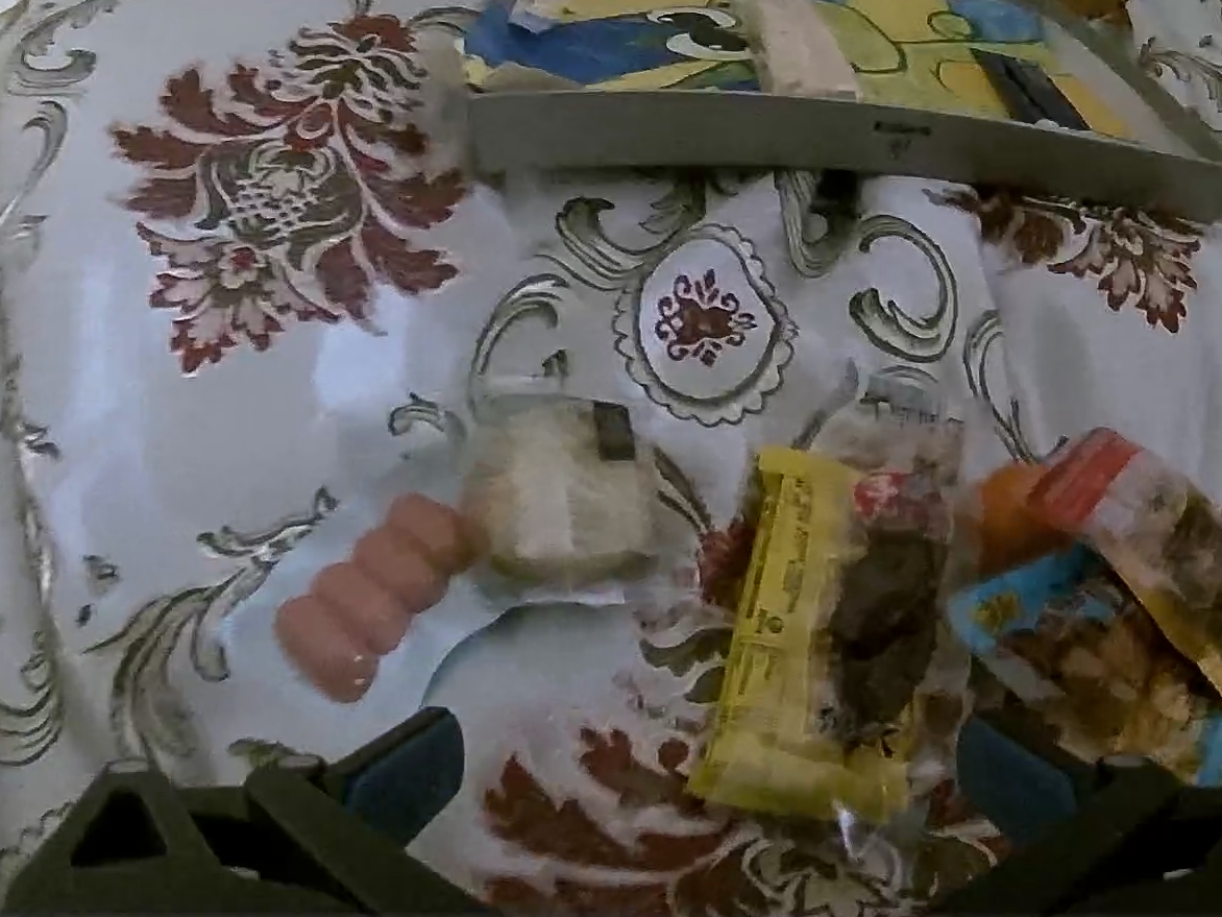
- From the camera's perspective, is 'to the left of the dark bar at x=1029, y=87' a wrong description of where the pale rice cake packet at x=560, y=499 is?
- no
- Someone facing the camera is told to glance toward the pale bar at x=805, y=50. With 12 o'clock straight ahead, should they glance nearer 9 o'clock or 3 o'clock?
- 9 o'clock
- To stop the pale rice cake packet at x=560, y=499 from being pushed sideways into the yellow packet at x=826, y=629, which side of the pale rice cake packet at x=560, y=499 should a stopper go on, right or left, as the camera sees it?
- right
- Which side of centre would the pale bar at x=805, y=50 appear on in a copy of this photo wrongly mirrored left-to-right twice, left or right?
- right
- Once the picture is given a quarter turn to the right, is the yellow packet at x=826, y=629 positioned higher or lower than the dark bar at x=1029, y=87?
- higher
